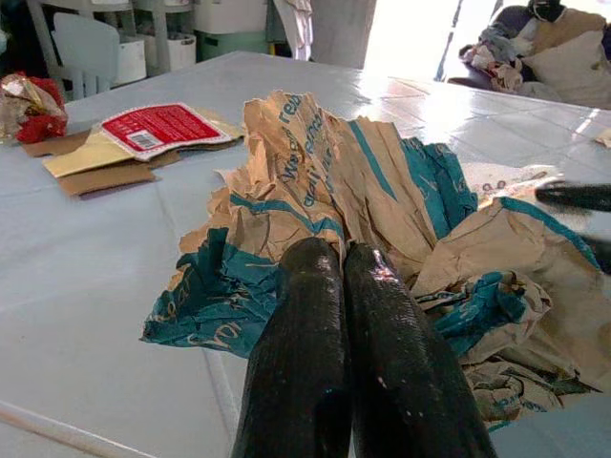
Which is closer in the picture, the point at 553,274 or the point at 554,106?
the point at 553,274

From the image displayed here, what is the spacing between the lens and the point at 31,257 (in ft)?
0.654

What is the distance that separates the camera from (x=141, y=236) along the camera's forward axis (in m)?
0.225

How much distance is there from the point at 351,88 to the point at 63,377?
0.568 m

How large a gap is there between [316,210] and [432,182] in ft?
0.199

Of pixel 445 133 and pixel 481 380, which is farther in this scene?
pixel 445 133

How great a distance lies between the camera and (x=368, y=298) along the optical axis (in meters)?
0.072

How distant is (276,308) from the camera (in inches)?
2.81

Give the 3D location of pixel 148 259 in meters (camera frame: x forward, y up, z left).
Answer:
(0.208, -0.016, 0.085)

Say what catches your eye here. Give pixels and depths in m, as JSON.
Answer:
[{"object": "crumpled brown-and-teal paper bag", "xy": [353, 191], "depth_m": 0.137}]

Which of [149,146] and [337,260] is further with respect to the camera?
[149,146]

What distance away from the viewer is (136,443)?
0.425 feet

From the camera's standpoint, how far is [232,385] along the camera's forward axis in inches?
5.94

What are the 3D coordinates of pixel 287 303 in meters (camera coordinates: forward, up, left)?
(0.069, -0.013, 0.003)

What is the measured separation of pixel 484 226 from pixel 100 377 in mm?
148

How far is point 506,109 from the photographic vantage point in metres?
0.615

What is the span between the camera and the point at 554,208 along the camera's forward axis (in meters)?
0.206

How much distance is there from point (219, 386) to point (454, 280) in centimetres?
9.8
